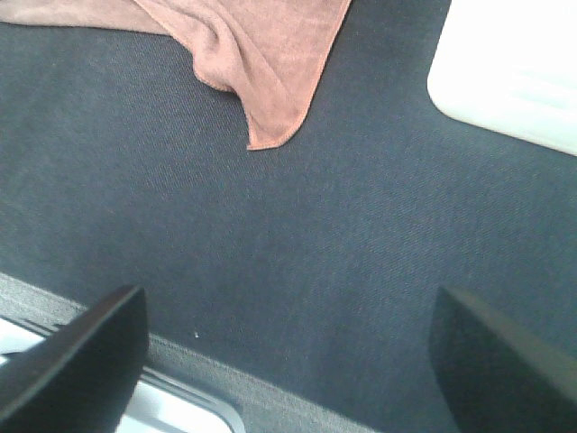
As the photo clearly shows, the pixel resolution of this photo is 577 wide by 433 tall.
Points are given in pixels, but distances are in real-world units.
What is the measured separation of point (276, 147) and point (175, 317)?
0.487 feet

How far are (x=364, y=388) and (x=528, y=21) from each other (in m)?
0.244

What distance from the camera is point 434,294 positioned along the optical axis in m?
0.326

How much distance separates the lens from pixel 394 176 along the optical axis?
352 mm

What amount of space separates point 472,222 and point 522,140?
82mm

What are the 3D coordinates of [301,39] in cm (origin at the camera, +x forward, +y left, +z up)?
(38.6, -1.1, 13.8)

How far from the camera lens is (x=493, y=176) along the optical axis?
0.352 metres

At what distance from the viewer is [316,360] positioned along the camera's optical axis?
1.028 feet

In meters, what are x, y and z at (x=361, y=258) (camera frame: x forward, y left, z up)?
(0.333, -0.053, -0.043)

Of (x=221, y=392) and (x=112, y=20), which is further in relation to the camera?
(x=112, y=20)

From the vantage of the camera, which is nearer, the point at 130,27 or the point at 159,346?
the point at 159,346

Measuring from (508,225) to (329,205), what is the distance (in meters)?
0.134

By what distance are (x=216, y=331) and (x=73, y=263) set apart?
0.118 meters

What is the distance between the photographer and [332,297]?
0.325 m

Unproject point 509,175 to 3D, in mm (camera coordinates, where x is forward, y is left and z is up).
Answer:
(352, -171, 20)

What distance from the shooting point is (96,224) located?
13.48 inches

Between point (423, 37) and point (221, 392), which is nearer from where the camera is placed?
point (221, 392)

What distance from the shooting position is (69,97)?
372mm

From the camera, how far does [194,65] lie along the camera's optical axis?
365mm

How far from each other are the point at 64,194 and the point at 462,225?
0.303m

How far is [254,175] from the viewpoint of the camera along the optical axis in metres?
0.353
